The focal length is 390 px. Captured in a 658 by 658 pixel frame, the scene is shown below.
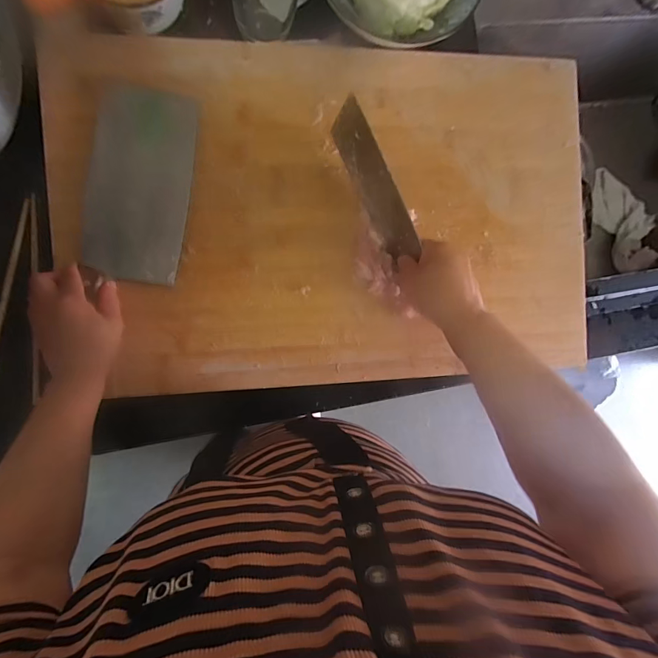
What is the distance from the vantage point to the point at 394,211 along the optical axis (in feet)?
1.425

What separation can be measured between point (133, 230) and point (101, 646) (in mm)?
383

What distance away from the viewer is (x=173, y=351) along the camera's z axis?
419mm

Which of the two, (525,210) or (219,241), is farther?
(525,210)

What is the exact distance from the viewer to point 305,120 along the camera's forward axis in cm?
47.8

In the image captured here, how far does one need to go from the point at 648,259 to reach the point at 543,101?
0.418 metres

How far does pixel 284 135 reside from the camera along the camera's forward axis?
0.472 meters

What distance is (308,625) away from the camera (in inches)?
5.97

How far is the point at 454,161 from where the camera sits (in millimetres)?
526

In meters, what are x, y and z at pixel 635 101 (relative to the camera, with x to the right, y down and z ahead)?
(0.560, -0.413, 0.824)

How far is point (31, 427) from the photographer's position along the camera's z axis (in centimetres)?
29.5

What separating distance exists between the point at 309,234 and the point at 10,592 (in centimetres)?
41.8

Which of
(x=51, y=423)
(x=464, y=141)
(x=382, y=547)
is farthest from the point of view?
(x=464, y=141)

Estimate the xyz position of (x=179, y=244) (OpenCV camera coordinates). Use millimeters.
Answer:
(-170, -92, 433)

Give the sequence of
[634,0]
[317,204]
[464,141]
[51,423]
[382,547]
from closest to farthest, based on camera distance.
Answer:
1. [382,547]
2. [51,423]
3. [317,204]
4. [464,141]
5. [634,0]

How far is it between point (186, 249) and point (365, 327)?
226 millimetres

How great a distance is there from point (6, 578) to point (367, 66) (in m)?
0.598

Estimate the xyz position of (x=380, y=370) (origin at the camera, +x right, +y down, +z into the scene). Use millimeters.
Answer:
(61, 55, 484)

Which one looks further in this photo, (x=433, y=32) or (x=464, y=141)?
(x=464, y=141)

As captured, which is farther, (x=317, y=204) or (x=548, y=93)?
(x=548, y=93)

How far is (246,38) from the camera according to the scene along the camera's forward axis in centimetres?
49.3

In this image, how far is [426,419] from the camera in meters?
1.296

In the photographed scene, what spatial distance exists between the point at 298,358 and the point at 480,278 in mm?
257
